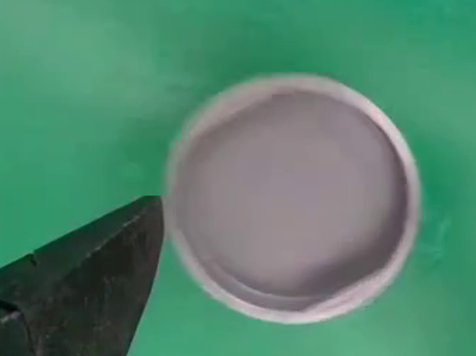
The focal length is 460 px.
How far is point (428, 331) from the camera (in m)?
0.156
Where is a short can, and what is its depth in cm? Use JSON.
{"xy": [293, 196], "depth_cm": 13.7}
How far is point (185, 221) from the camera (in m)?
0.139
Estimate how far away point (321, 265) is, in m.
0.139
